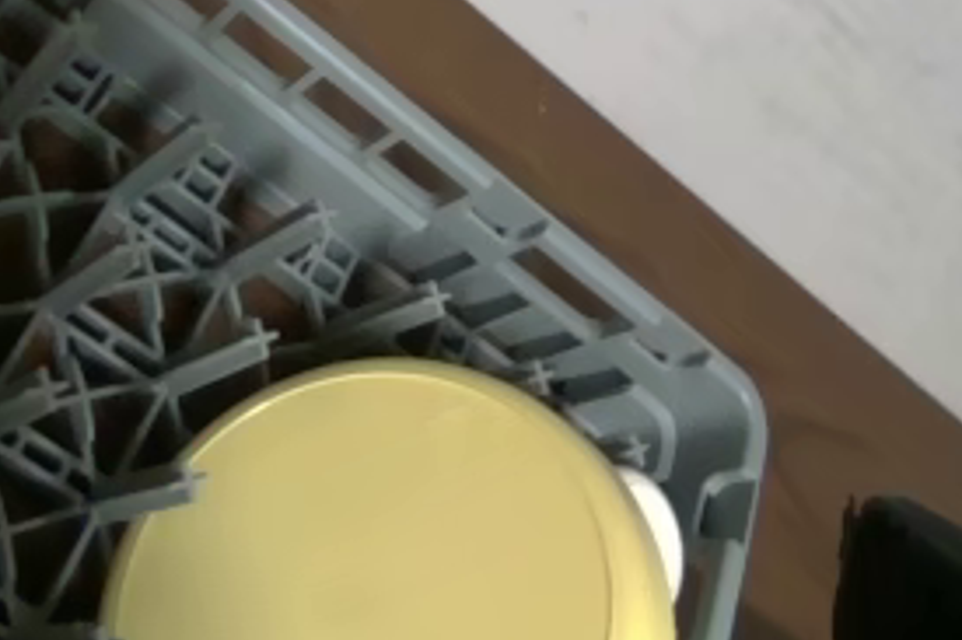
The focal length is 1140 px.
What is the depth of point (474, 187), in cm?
44.7
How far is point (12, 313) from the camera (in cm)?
41.1
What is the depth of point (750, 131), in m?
0.607
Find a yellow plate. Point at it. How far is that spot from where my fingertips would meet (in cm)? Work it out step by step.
Where the fingertips would meet: at (302, 565), depth ~ 9.5 cm
Yellow plate: at (393, 620), depth ~ 33.4 cm
Forward = object depth - fingertip depth = 33.4 - 9.5 = 23.9 cm
Right of the fingertips ~ 2.4 cm
Down from the fingertips ~ 10.1 cm
Total distance = sqrt(forward**2 + right**2 + down**2) = sqrt(23.9**2 + 2.4**2 + 10.1**2) = 26.1 cm
